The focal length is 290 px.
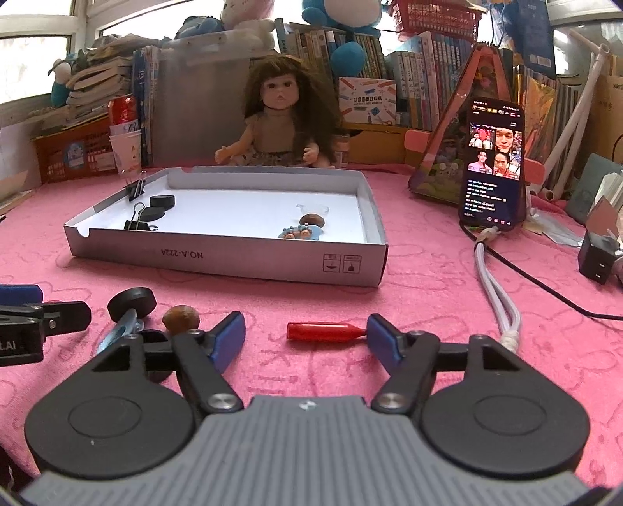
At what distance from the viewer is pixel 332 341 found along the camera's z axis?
0.520 feet

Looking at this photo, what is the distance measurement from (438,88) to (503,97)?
27.2 cm

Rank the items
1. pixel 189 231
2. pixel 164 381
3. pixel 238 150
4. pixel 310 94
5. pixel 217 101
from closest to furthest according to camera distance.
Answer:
pixel 164 381
pixel 189 231
pixel 310 94
pixel 238 150
pixel 217 101

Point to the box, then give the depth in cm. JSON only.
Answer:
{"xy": [233, 259], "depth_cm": 20.7}

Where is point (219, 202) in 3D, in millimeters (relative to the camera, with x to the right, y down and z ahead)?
(-115, -59, 358)

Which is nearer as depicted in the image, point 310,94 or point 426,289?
point 426,289

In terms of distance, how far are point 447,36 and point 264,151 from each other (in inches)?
19.27

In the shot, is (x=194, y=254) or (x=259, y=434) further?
(x=194, y=254)

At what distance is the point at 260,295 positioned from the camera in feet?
0.654

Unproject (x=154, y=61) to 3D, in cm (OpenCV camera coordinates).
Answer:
(-34.8, -42.2, 48.6)

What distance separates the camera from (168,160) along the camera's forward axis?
574 millimetres

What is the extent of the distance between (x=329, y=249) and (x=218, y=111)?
500mm

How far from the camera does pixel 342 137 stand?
1.646ft

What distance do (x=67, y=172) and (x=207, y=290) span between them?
2.433 feet

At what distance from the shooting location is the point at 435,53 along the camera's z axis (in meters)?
0.473

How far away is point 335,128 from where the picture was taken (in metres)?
0.485

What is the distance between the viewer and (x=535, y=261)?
247 mm

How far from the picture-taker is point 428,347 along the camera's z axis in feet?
0.275
